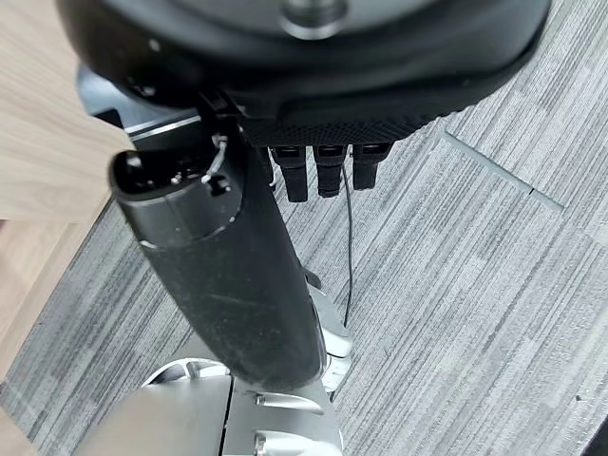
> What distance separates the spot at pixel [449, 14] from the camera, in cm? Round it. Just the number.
4
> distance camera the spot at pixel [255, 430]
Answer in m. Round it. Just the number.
0.18
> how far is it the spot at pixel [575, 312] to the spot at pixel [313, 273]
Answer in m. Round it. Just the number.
0.54
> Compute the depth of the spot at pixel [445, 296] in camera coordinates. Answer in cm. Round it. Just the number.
59
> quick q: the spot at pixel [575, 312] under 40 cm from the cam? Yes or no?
No
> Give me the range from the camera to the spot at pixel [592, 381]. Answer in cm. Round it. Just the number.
58
